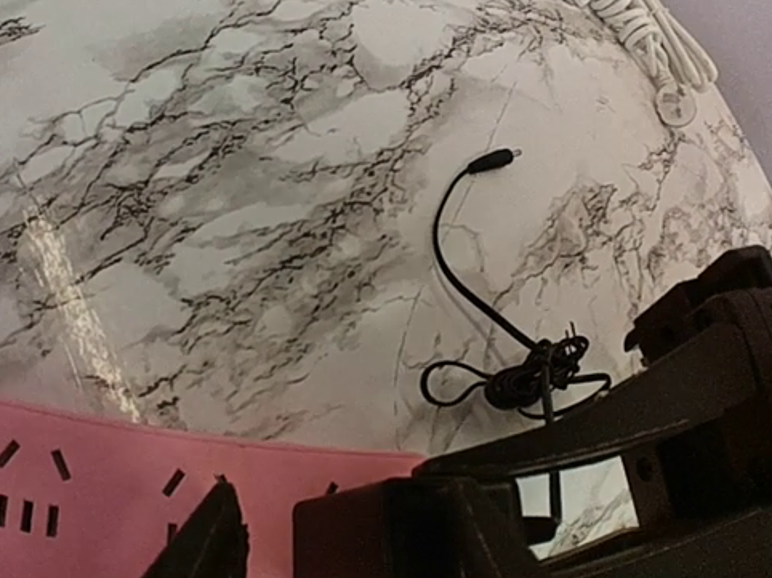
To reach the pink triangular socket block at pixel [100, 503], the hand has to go left.
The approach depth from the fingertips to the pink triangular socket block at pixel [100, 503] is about 12 millimetres.
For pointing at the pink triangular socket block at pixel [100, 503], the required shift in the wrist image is down.
